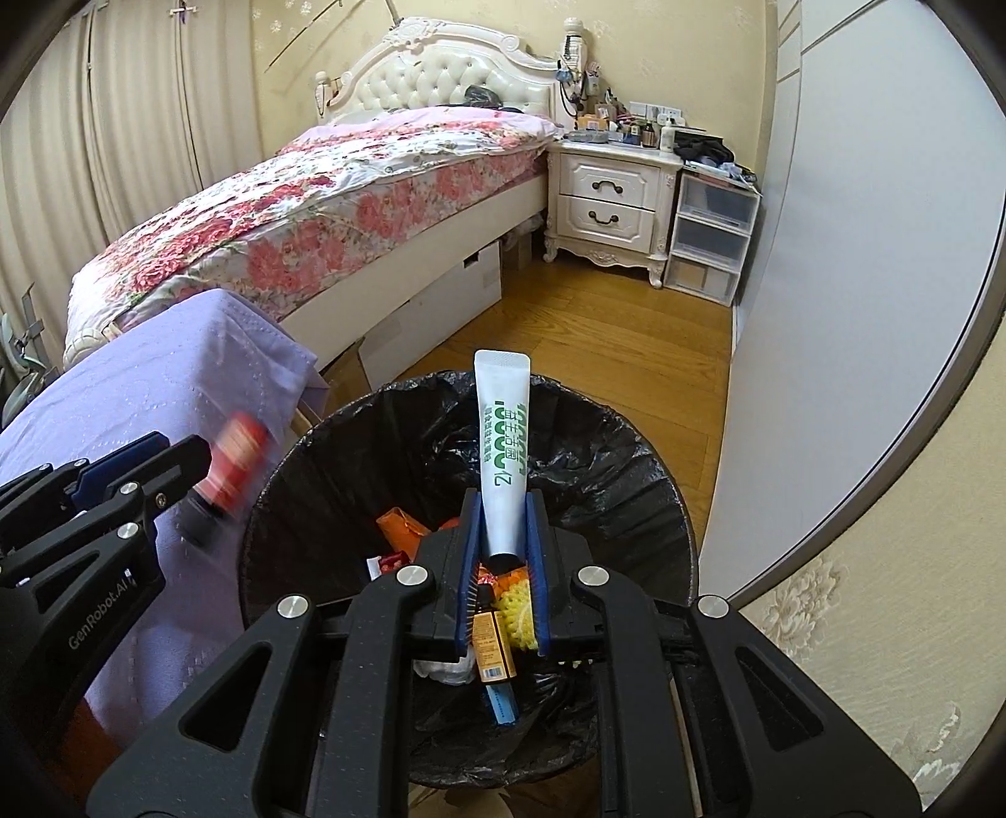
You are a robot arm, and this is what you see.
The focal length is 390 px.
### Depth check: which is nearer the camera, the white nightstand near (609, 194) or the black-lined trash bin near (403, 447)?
The black-lined trash bin.

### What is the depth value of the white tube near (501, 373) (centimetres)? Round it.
16 cm.

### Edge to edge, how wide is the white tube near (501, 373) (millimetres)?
15 mm.

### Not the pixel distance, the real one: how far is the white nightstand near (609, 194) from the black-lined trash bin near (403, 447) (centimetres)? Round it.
143 cm.

